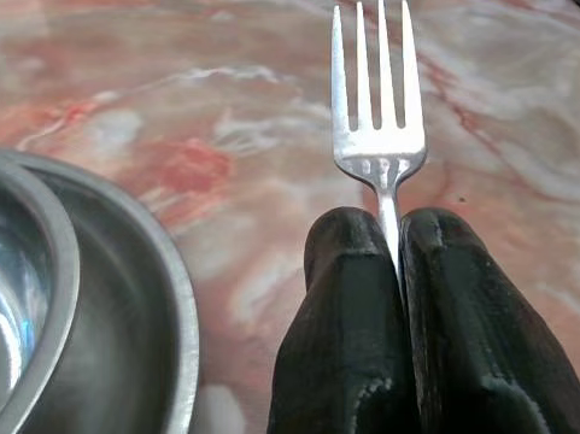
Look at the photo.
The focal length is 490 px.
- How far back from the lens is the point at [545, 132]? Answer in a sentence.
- It's 30.6 cm away.
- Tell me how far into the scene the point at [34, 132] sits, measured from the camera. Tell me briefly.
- About 25.1 cm.
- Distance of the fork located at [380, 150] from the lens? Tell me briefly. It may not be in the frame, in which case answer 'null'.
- Close to 12.2 cm.
